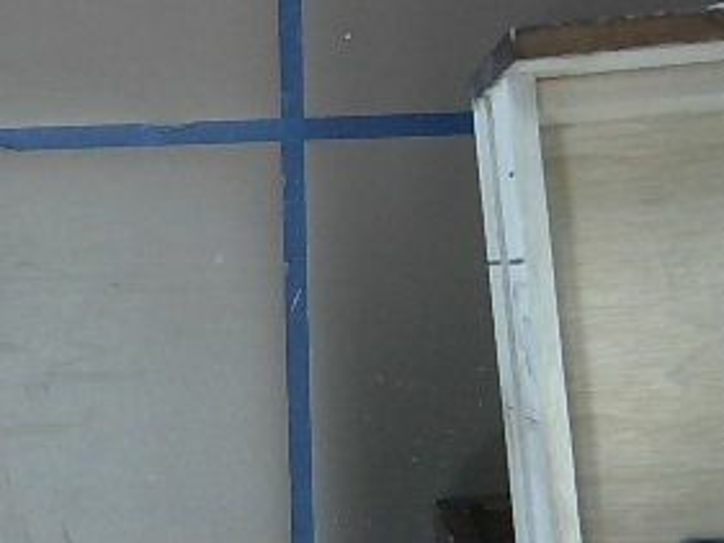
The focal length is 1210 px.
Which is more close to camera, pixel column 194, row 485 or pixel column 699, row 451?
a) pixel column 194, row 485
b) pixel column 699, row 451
b
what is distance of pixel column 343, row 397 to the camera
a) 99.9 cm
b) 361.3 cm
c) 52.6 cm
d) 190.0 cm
c
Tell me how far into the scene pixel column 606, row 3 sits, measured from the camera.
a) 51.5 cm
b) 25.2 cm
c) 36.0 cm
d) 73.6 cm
a
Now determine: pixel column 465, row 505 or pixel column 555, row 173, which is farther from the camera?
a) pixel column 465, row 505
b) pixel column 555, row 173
a
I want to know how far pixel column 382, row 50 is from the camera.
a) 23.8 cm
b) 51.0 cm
b
